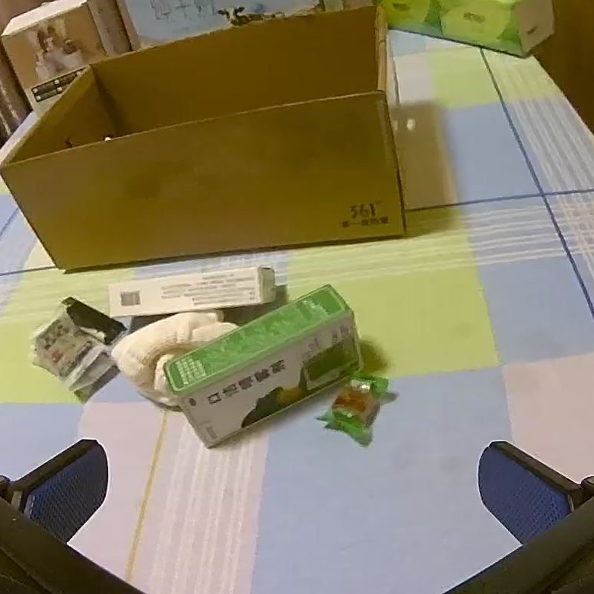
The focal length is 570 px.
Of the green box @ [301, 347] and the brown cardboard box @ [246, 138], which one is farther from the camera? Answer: That would be the brown cardboard box.
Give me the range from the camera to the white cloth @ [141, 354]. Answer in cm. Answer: Estimated at 35.9 centimeters.
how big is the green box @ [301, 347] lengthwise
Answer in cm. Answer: My estimate is 11.4 centimeters.
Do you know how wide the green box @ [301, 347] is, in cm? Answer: It measures about 5.9 centimeters.
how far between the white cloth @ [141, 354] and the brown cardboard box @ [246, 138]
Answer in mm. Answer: Straight line: 171 millimeters.
